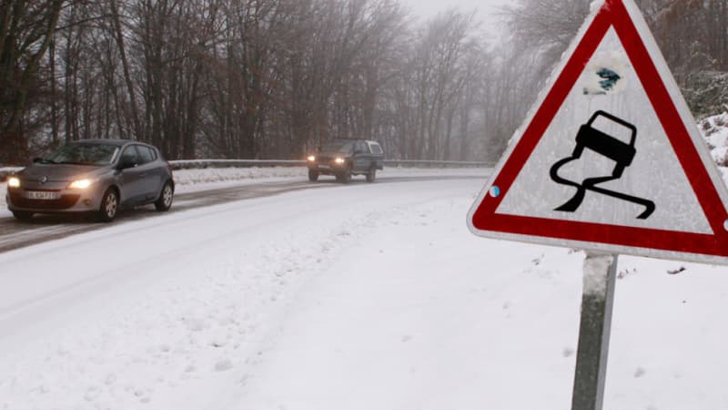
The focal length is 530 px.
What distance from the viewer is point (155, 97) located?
28719 millimetres

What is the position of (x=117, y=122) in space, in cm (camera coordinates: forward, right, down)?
(3841, -1769, -592)

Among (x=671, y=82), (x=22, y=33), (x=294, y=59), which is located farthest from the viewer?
(x=294, y=59)

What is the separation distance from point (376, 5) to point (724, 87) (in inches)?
1315

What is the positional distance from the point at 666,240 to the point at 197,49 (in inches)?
1083

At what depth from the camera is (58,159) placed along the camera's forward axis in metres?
11.0

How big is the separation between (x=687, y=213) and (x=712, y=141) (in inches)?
257

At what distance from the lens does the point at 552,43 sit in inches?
949

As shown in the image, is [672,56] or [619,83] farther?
[672,56]

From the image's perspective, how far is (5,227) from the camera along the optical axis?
9.76 metres

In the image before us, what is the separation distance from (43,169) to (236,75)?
65.0ft

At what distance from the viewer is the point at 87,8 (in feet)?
68.2

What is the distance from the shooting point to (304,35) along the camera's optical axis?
33438 millimetres

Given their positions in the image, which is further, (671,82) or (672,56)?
(672,56)

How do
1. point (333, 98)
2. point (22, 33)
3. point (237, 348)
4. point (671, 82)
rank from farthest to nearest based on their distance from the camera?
point (333, 98) → point (22, 33) → point (237, 348) → point (671, 82)

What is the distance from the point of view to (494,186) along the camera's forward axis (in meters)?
1.79

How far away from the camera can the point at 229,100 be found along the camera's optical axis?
104ft

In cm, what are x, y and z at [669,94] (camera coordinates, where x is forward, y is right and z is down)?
(153, 87, -32)

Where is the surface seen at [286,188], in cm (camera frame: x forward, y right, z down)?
(1919, -279, -60)

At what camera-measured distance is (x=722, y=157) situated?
6.18 meters

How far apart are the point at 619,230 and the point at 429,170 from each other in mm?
37042

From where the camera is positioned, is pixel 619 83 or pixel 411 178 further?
pixel 411 178

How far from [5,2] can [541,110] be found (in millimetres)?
20535
